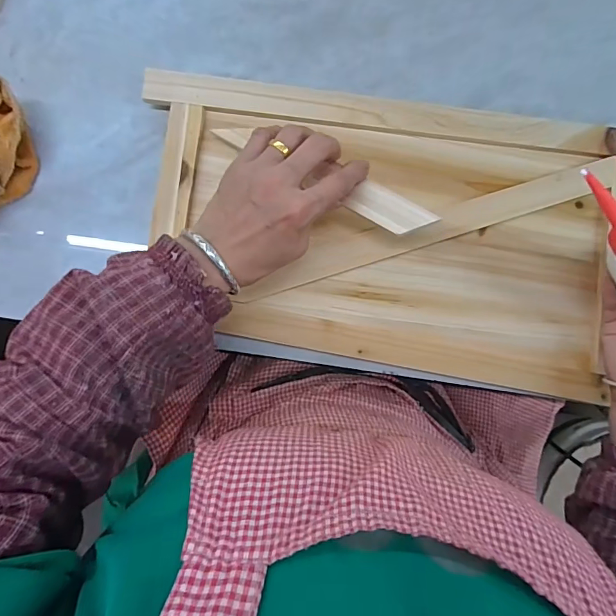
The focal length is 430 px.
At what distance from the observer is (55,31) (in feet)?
1.246

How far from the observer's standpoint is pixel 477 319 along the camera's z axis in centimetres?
39.7

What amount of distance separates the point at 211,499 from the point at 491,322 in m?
0.297

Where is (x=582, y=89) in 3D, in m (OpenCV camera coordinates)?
(0.274, -0.219, 0.405)

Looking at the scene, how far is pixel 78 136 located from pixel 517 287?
41.5 centimetres

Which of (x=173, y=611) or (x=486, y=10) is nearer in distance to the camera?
(x=173, y=611)

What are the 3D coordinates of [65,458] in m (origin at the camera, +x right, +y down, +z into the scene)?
(-0.130, 0.080, 0.247)

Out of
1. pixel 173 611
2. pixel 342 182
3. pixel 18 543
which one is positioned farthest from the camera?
pixel 342 182

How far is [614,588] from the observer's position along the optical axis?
0.227 m

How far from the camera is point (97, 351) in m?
0.261

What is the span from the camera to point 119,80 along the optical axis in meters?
0.380

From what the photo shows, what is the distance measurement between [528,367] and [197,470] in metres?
0.316

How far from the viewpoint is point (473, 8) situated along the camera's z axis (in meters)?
0.396

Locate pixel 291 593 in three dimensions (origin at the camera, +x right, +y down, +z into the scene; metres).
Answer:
(-0.005, 0.111, 0.178)

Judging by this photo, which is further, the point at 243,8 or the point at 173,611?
the point at 243,8

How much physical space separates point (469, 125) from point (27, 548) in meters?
0.420

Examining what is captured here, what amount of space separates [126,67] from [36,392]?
292 mm

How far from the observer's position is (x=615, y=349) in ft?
1.161

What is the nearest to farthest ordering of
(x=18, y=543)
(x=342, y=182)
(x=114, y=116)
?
(x=18, y=543) → (x=342, y=182) → (x=114, y=116)

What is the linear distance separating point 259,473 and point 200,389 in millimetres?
206

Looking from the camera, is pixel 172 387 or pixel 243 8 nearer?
pixel 172 387

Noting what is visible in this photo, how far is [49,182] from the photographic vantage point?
379 millimetres

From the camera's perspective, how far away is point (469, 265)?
0.394 metres
